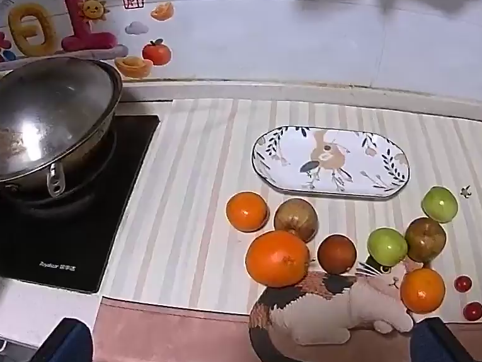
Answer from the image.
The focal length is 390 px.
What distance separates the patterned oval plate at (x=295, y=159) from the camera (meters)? 0.69 m.
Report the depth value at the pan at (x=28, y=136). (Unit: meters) 0.50 m.
